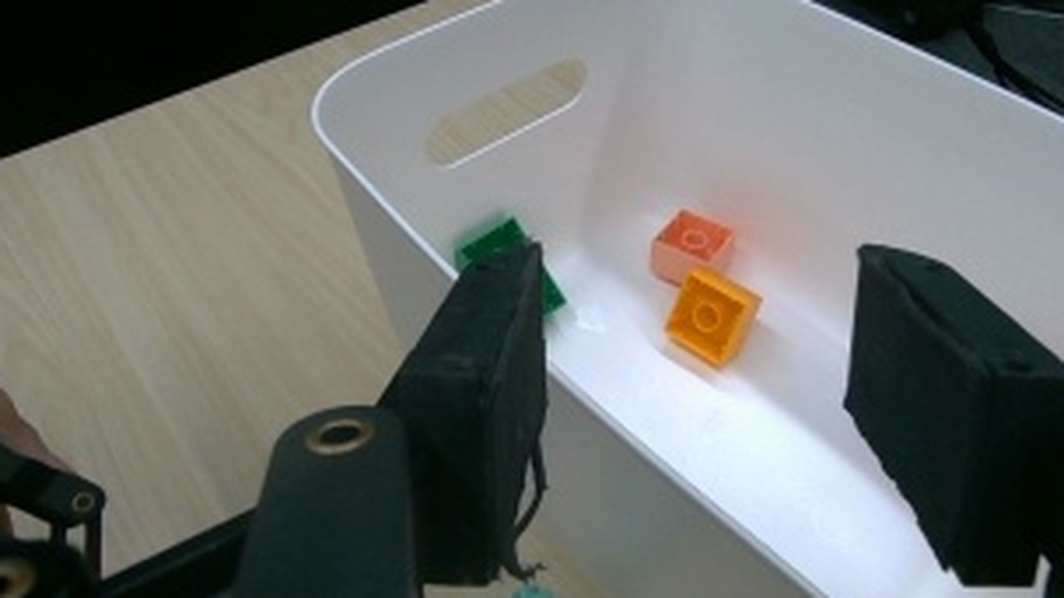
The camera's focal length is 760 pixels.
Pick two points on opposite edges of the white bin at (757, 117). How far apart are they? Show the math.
Actual span ≈ 21.7 cm
Opposite edges: (613, 594), (882, 36)
Apparent span = √((882 − 613)² + (594 − 36)²) = 619 px
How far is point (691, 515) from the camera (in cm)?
15.9
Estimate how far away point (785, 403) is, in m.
0.336
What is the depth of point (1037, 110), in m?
0.250
